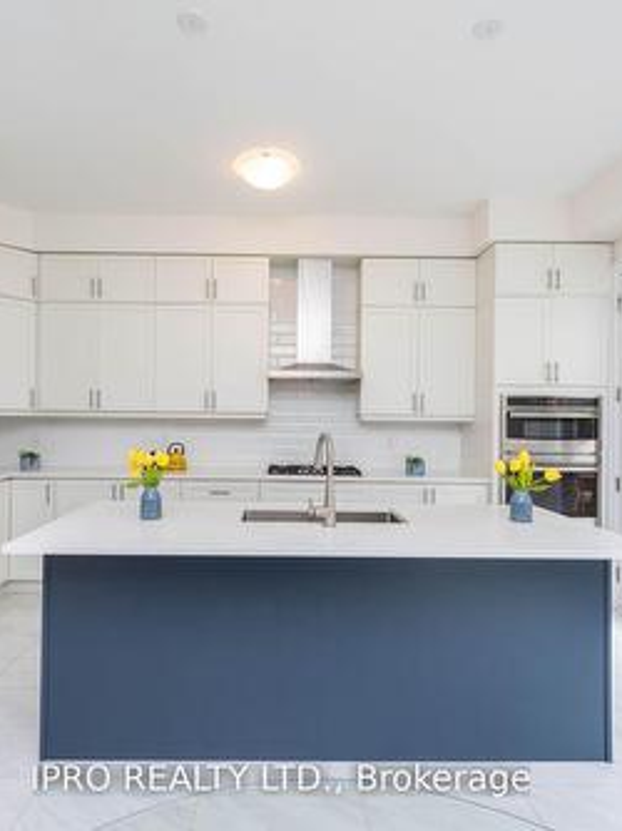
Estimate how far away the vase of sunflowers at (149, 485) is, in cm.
224.2
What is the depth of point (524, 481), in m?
2.328
